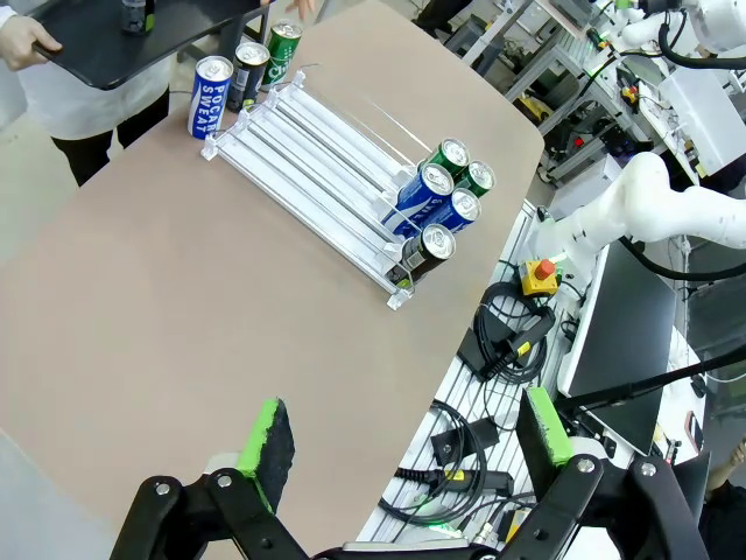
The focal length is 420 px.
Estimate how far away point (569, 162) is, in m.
2.376
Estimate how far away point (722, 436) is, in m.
1.879
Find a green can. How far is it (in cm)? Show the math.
Pixel: (478, 177)
Edge pixels: (464, 169), (487, 191)
Apparent size = sqrt((487 - 464)**2 + (191 - 169)**2) = 32 px
True size ~ 4.7 cm
Depth = focal length * true size / apparent size = 420 * 4.7 / 32 = 61.7 cm
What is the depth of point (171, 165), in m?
0.551
